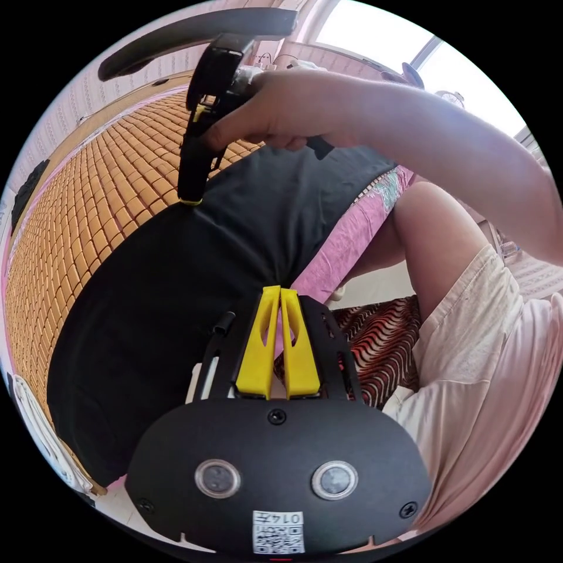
Q1. Camera-to-spot at pixel column 404, row 359 range (millimeters)? Return JSON.
A1. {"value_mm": 213}

Q2. Estimate the camera's range to the spot at pixel column 136, row 267. Give it in millimeters. Return JSON.
A2. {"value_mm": 143}

Q3. Work out how far the spot at pixel column 247, row 206 is from the camera's viewpoint. Give it in millimeters. Return JSON.
A3. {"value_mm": 193}

